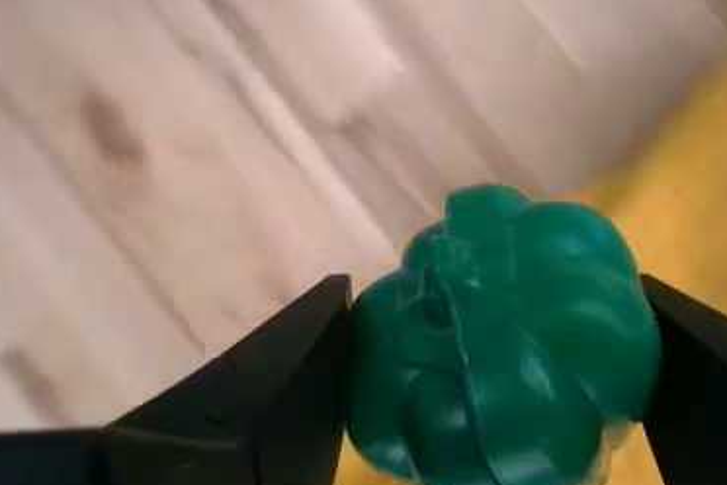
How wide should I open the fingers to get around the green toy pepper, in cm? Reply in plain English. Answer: Best guess: 4.0 cm.
